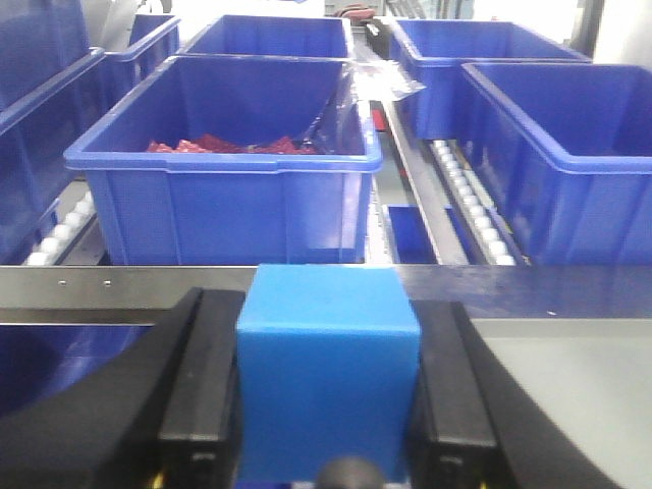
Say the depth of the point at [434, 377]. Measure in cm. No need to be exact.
Somewhere near 9 cm.

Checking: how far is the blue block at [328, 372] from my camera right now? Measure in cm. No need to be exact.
The depth is 10 cm.

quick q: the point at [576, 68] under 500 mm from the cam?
nope

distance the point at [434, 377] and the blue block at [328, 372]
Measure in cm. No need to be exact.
Estimated: 2 cm.

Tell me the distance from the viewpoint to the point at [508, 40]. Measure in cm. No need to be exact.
Around 131 cm.

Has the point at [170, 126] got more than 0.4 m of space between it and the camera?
yep

